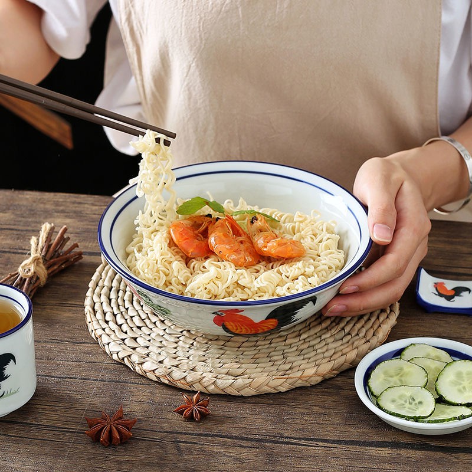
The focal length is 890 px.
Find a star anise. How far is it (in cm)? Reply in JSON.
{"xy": [110, 428], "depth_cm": 58.6}
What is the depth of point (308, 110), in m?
0.858
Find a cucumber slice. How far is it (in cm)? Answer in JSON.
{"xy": [396, 375], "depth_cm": 62.1}
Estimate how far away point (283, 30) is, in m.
0.821
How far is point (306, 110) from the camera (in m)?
0.858
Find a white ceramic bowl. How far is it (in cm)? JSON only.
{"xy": [258, 194], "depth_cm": 79.8}
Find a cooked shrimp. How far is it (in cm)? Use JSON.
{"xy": [271, 240], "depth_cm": 71.2}
